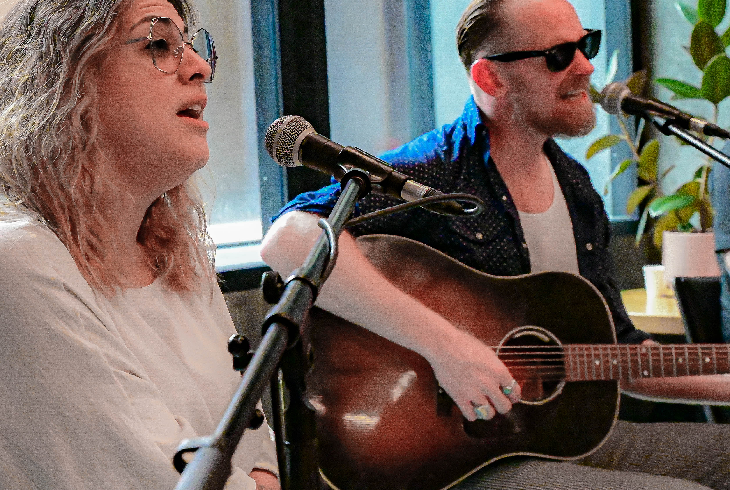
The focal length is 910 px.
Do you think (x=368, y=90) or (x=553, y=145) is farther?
(x=368, y=90)

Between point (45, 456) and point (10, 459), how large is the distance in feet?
0.13

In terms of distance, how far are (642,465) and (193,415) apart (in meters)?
1.00

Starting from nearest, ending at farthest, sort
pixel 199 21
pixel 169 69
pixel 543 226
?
pixel 169 69, pixel 543 226, pixel 199 21

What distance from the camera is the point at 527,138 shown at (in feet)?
6.88

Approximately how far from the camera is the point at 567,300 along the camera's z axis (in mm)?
1901

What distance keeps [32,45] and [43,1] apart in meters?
0.08

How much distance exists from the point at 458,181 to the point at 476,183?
1.7 inches

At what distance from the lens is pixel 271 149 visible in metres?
1.24

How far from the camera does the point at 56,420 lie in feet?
3.52

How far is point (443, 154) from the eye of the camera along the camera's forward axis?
6.62ft

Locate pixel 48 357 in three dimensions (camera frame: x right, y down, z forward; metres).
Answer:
(-0.36, 0.13, 1.09)

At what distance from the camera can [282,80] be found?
109 inches

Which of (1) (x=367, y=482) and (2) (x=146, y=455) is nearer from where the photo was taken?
(2) (x=146, y=455)

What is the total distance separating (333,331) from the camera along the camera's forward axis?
1799 mm

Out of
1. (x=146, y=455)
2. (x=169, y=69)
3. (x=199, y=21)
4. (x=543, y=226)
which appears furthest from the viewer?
(x=199, y=21)

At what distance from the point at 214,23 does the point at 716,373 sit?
69.2 inches

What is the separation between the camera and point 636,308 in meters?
3.20

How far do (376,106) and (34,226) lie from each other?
7.23 feet

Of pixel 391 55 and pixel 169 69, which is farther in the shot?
pixel 391 55

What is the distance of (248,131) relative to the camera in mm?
2855

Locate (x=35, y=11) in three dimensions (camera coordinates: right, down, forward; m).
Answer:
(-0.48, -0.35, 1.40)

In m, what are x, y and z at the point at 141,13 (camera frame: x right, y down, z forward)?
(-0.33, -0.34, 1.39)
